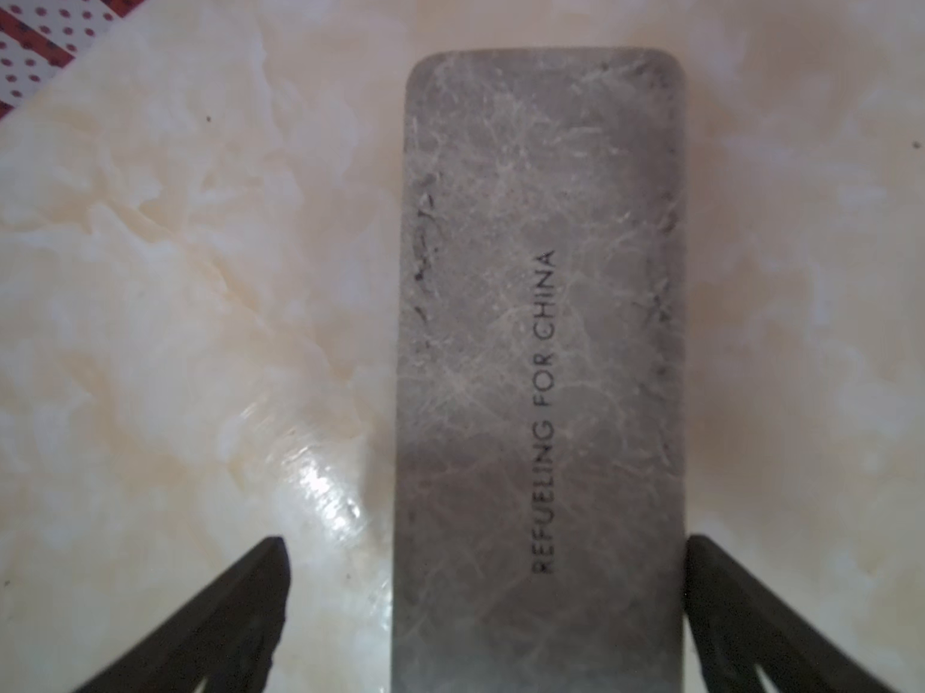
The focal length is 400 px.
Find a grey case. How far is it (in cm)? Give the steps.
Position in the image: (540, 537)
Edges: (398, 369), (682, 372)
Size in the image = √((682 − 398)² + (372 − 369)²) = 284 px
Actual size ≈ 6.3 cm
Distance from the camera = focal length × actual size ÷ size in the image = 400 × 6.3 ÷ 284 = 8.9 cm
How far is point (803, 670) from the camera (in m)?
0.061
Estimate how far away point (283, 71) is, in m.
0.128
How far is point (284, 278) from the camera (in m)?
0.127
